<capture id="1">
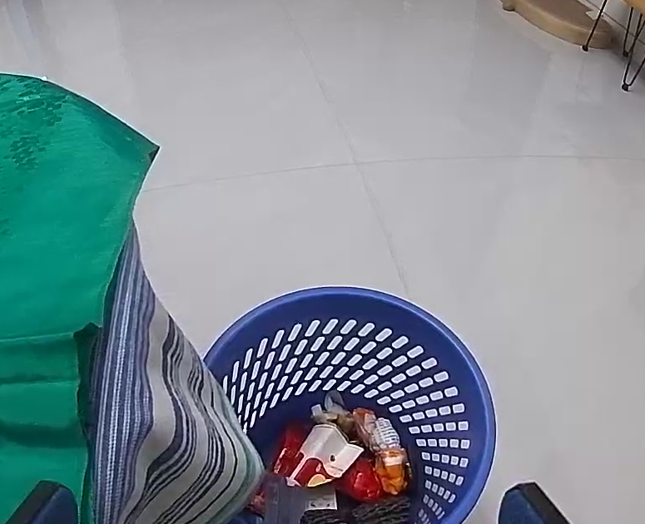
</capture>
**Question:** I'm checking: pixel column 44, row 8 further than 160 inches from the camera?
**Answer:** Nope

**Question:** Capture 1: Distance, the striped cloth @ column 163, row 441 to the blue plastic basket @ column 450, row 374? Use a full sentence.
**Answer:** distance from the striped cloth @ column 163, row 441 to the blue plastic basket @ column 450, row 374 is roughly 11.7 inches

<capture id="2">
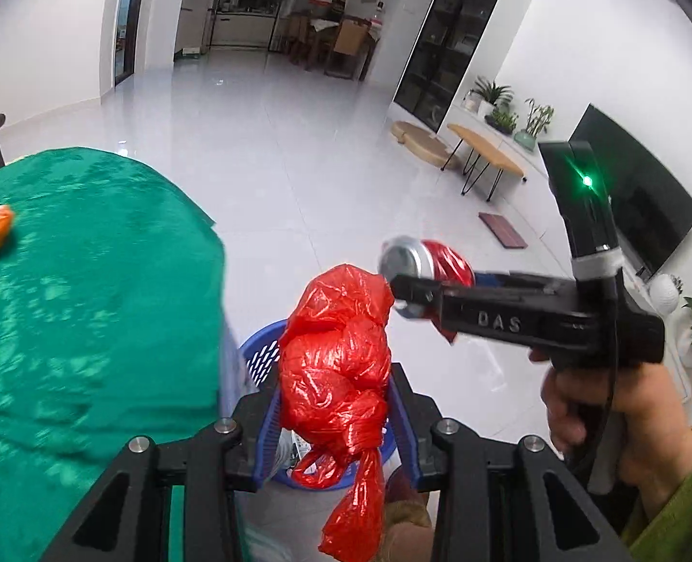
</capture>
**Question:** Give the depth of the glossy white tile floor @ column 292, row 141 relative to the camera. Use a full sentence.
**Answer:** The camera sees the glossy white tile floor @ column 292, row 141 at a depth of 54.5 inches.

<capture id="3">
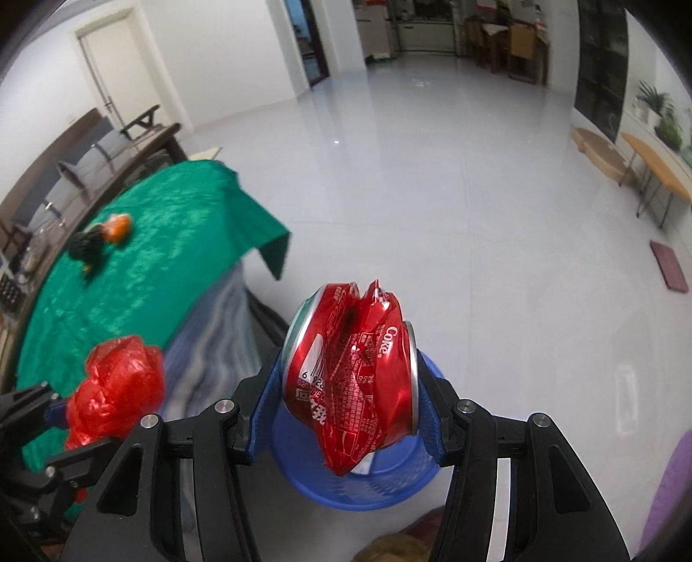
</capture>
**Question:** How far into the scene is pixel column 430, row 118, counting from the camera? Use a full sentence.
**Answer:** Pixel column 430, row 118 lies at roughly 52.0 inches from the camera.

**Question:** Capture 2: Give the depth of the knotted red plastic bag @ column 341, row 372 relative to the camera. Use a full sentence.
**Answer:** Looking through the camera, the knotted red plastic bag @ column 341, row 372 is about 4.0 inches away.

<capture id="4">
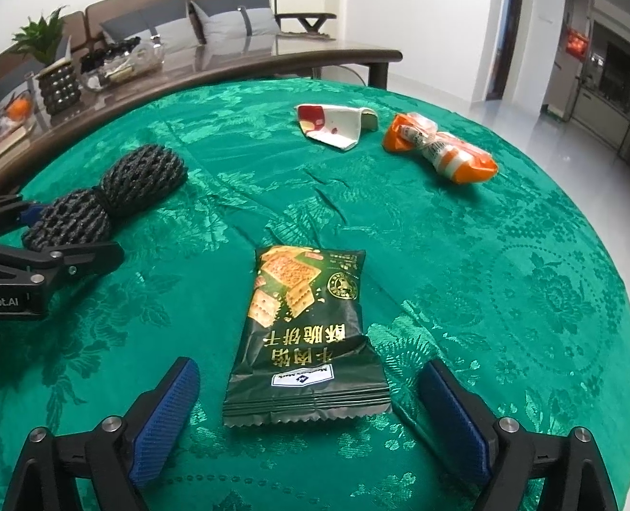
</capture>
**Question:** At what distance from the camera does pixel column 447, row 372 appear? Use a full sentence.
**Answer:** Pixel column 447, row 372 appears at a camera distance of 3.6 inches.

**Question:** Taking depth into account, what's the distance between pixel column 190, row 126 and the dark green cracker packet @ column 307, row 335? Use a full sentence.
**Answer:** In the real scene, pixel column 190, row 126 and the dark green cracker packet @ column 307, row 335 are separated by 11.7 inches, point to point.

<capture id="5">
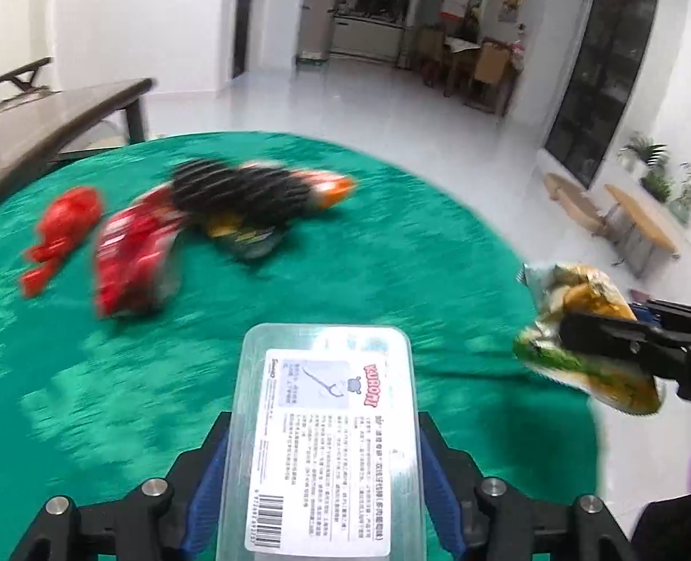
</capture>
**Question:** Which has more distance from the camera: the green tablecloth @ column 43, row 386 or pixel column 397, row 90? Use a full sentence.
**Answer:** Comparing how far pixel column 397, row 90 and the green tablecloth @ column 43, row 386 are from the camera, the farther is pixel column 397, row 90.

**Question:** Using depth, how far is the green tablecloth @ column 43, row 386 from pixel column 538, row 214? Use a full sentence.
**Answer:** Measured point to point, the green tablecloth @ column 43, row 386 and pixel column 538, row 214 are 75.7 inches apart.

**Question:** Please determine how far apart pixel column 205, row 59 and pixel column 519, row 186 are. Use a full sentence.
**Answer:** A straight line from pixel column 205, row 59 to pixel column 519, row 186 would be 85.2 inches long.

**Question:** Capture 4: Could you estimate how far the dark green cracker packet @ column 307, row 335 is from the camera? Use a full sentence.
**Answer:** The depth of the dark green cracker packet @ column 307, row 335 is 4.1 inches.

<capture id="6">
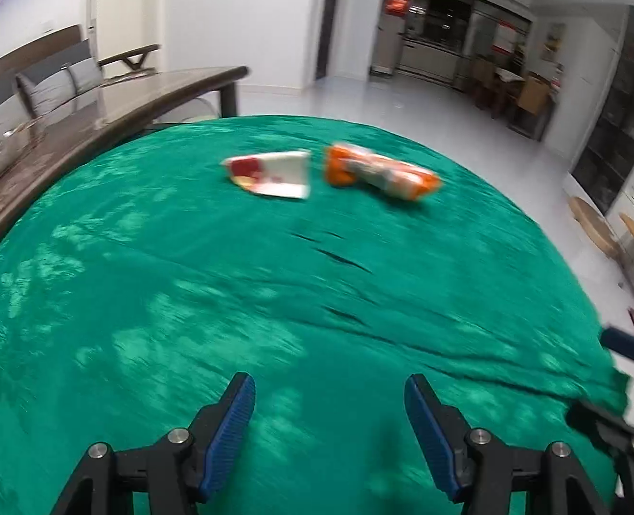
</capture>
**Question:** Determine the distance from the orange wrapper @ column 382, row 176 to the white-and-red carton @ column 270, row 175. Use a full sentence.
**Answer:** The straight-line distance between the orange wrapper @ column 382, row 176 and the white-and-red carton @ column 270, row 175 is 4.0 inches.

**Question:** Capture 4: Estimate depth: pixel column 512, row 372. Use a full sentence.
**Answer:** Seen from the camera, pixel column 512, row 372 lies at a depth of 4.1 inches.

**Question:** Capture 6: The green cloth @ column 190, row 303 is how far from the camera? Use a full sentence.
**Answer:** The camera sees the green cloth @ column 190, row 303 at a depth of 6.6 inches.

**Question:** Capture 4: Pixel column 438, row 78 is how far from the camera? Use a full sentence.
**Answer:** Pixel column 438, row 78 has a depth from the camera of 77.5 inches.

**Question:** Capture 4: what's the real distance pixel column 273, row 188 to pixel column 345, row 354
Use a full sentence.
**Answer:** The direct distance between pixel column 273, row 188 and pixel column 345, row 354 works out to 5.4 inches.

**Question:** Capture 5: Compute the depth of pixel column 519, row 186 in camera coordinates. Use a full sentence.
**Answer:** Pixel column 519, row 186 is at a depth of 72.0 inches.

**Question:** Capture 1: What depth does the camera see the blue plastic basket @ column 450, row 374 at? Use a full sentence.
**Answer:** The depth of the blue plastic basket @ column 450, row 374 is 15.8 inches.

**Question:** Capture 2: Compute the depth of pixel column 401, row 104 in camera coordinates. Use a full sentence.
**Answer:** The depth of pixel column 401, row 104 is 93.5 inches.

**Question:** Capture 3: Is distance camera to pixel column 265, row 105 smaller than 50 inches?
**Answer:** Nope

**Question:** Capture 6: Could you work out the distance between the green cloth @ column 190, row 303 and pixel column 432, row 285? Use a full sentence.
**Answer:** The straight-line distance between the green cloth @ column 190, row 303 and pixel column 432, row 285 is 6.3 inches.

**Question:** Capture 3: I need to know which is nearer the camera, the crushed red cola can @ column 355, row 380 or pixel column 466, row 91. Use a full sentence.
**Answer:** Of the two, the crushed red cola can @ column 355, row 380 and pixel column 466, row 91, the one nearest the camera is the crushed red cola can @ column 355, row 380.

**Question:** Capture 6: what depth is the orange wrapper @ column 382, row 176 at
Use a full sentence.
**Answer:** As far as I can tell, the orange wrapper @ column 382, row 176 is 10.1 inches from the camera.

